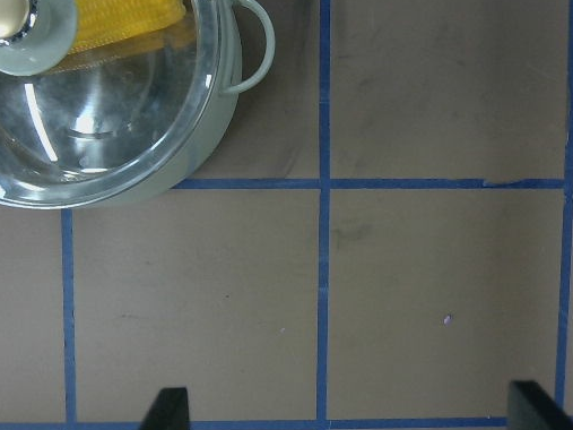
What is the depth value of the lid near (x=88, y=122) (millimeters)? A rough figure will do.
398 millimeters.
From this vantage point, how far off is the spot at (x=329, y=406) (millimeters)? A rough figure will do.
513 millimeters.
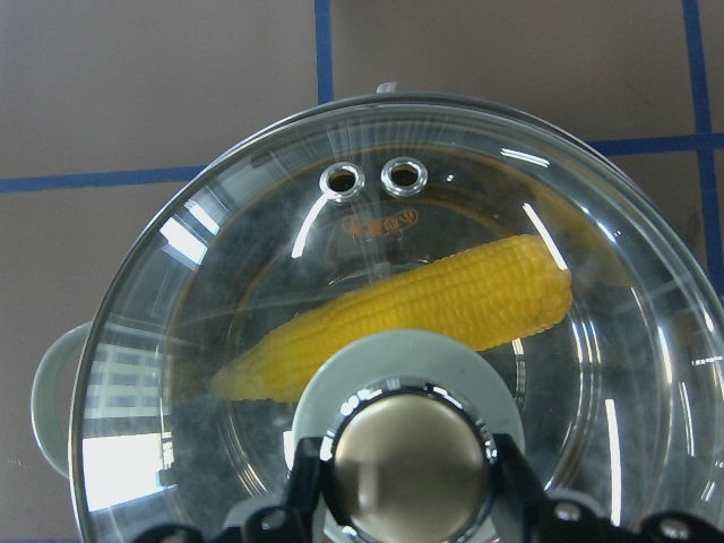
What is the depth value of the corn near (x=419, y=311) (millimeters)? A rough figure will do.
233 millimeters.
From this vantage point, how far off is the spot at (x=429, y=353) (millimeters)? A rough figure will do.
170 millimeters.
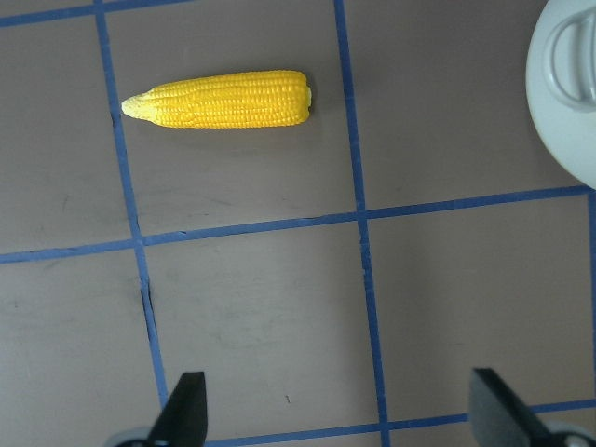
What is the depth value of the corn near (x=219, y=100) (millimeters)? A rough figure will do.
398 millimeters.
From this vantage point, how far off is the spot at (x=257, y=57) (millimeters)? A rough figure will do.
436 millimeters.
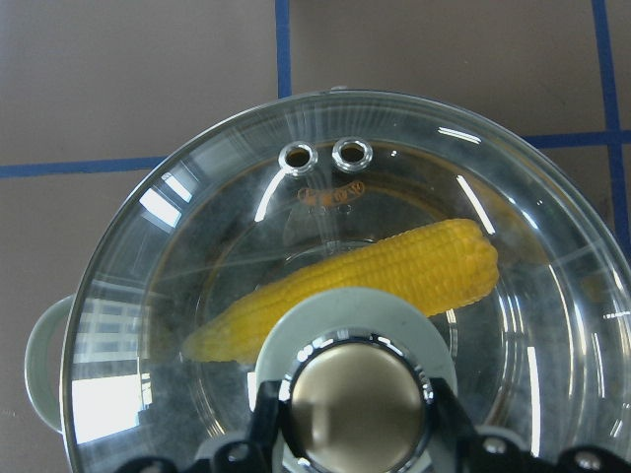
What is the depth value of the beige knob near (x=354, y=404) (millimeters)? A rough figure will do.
138 millimeters.
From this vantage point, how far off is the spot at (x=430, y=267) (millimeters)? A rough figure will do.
233 millimeters.
